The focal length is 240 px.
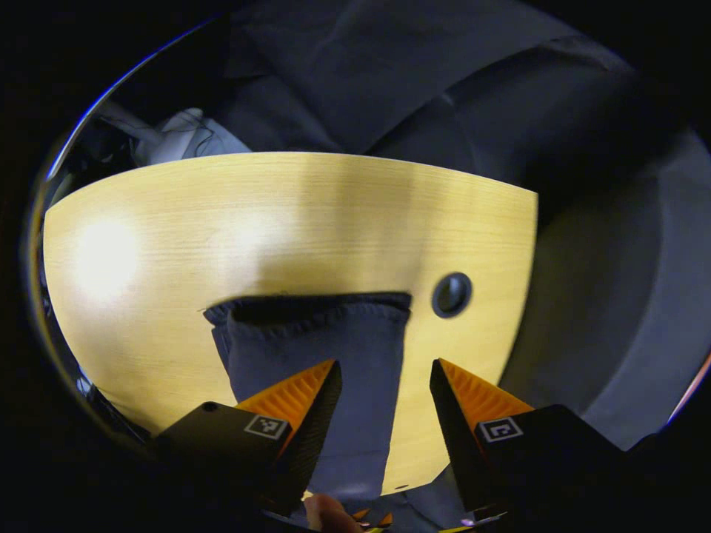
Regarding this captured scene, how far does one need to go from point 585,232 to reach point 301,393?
1.128 feet

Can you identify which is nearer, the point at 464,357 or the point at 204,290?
the point at 204,290

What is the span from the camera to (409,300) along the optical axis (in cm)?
24.2

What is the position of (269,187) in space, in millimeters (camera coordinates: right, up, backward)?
(-76, 77, -187)

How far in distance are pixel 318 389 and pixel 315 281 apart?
0.125 m

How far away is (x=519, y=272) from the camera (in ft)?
0.910

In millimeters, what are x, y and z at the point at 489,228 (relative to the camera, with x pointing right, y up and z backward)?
(160, 54, -249)

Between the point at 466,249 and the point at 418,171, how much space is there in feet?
0.372

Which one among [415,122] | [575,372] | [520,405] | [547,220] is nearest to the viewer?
[520,405]

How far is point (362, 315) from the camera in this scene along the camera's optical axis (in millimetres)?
232

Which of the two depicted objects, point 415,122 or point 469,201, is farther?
point 415,122

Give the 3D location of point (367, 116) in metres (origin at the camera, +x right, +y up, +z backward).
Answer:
(0.012, 0.427, -0.486)

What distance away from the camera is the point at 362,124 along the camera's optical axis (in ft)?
1.725

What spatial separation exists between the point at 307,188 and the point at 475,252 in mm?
199

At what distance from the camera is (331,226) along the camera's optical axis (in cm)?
20.7

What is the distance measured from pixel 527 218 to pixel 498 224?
0.219ft

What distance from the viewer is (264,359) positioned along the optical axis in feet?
0.675

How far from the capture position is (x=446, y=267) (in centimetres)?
24.6

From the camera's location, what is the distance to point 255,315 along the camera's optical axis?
20.6 cm

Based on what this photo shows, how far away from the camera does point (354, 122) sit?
534mm

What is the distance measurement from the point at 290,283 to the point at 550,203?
1.178 feet

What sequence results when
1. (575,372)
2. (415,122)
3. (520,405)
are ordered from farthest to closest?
(415,122) → (575,372) → (520,405)
